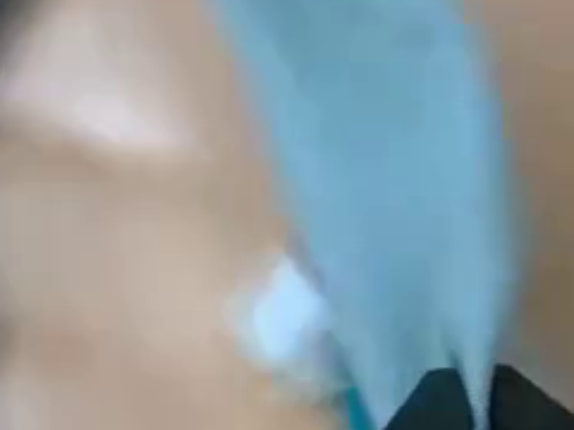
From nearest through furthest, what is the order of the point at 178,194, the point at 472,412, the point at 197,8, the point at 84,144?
the point at 472,412 < the point at 178,194 < the point at 197,8 < the point at 84,144

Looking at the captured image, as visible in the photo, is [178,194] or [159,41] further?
[159,41]

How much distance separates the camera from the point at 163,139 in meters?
0.430

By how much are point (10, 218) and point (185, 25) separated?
8.57 inches

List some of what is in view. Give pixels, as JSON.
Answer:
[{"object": "fabric", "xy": [367, 96]}]

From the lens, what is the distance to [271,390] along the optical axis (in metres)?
0.297

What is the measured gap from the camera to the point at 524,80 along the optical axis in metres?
0.243

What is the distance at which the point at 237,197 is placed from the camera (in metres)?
0.355

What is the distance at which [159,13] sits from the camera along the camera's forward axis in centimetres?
48.3

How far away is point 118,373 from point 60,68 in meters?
0.279

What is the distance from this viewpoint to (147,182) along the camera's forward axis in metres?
0.430

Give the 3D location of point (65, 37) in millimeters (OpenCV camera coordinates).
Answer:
(-158, -129, 602)

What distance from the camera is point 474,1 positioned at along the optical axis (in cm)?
27.3

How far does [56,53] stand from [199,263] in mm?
309

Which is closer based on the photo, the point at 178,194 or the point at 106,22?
the point at 178,194

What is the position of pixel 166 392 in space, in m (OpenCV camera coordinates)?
(-0.053, 0.081, 0.354)

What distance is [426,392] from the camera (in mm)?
93

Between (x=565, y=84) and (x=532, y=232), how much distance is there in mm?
47
